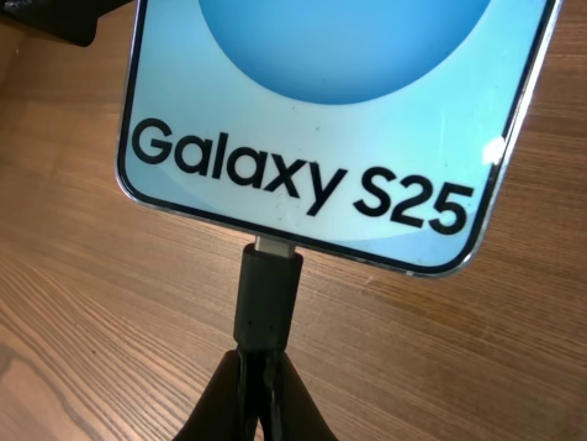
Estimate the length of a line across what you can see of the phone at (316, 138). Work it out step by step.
True span ≈ 7.1 cm
Opposite edges: (120, 138), (514, 138)
Span in the image = 514 - 120 = 394 px
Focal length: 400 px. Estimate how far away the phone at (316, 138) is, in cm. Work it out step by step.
Depth = focal length · true span / span in the image = 400 · 7.1 / 394 = 7.2 cm
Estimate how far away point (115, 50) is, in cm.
58.1
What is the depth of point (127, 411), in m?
0.400
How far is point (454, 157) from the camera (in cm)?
6.6
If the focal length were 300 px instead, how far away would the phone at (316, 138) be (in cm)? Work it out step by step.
Depth = focal length · true span / span in the image = 300 · 7.1 / 394 = 5.4 cm
